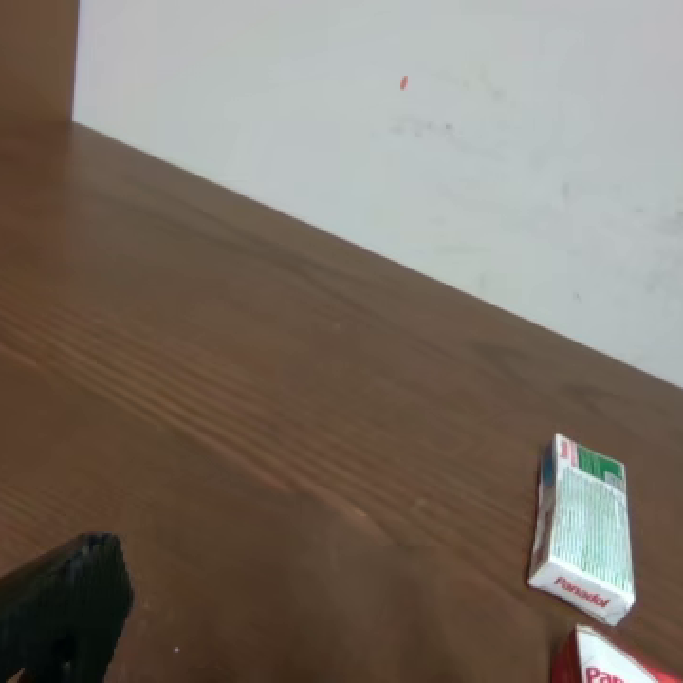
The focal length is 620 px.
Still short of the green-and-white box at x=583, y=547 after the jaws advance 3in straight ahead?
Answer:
yep
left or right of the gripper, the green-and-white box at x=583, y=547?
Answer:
right
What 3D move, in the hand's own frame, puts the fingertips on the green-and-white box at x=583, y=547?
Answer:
right: 3.7in, down: 6.6in and forward: 6.8in
